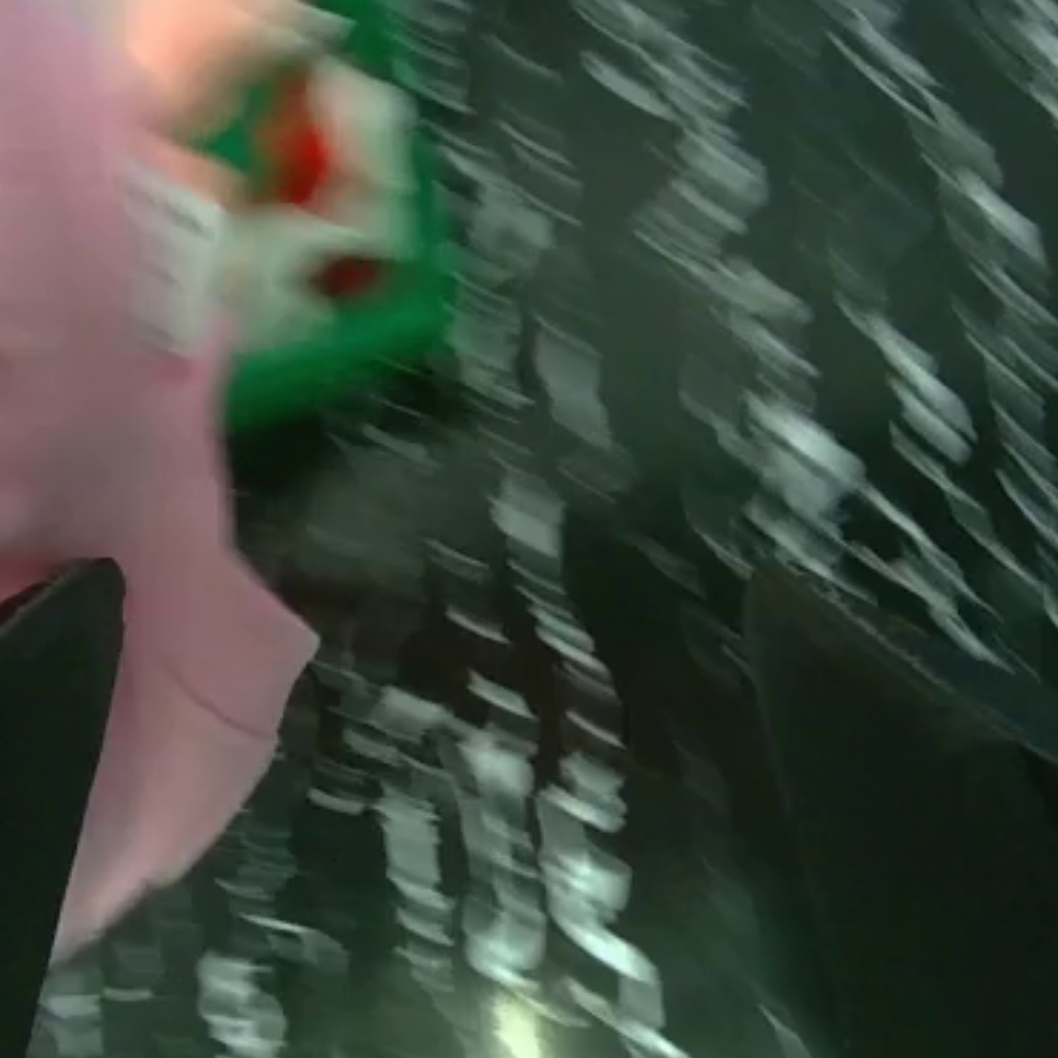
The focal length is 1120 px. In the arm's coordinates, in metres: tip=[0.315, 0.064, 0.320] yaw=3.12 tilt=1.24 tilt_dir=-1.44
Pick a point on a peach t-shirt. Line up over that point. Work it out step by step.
Peach t-shirt: pixel (204, 4)
Spot straight below the gripper: (770, 748)
Error right in the picture ~ -0.203 m
Error up in the picture ~ 0.329 m
Picture right, in the arm's axes = (cos(yaw), sin(yaw)) = (cos(3.12), sin(3.12)) = (-1.000, 0.022)
Picture up, in the arm's axes = (-sin(yaw), cos(yaw)) = (-0.022, -1.000)
Move = error right * picture right + error up * picture up = -0.203 * (-1.000, 0.022) + 0.329 * (-0.022, -1.000) = (0.196, -0.333) m
New position = tip + move = (0.315, 0.064) + (0.196, -0.333) = (0.511, -0.269) m
Length of the move = sqrt(0.196**2 + (-0.333)**2) = 0.386 m
Lined up before moving (within 0.02 m)? 0.386 >= 0.02, so no
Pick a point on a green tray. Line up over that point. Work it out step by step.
Green tray: pixel (347, 333)
Spot straight below the gripper: (770, 748)
Error right in the picture ~ -0.167 m
Error up in the picture ~ 0.190 m
Picture right, in the arm's axes = (cos(yaw), sin(yaw)) = (cos(3.12), sin(3.12)) = (-1.000, 0.022)
Picture up, in the arm's axes = (-sin(yaw), cos(yaw)) = (-0.022, -1.000)
Move = error right * picture right + error up * picture up = -0.167 * (-1.000, 0.022) + 0.190 * (-0.022, -1.000) = (0.163, -0.194) m
New position = tip + move = (0.315, 0.064) + (0.163, -0.194) = (0.478, -0.130) m
Length of the move = sqrt(0.163**2 + (-0.194)**2) = 0.253 m
Lined up before moving (within 0.02 m)? 0.253 >= 0.02, so no
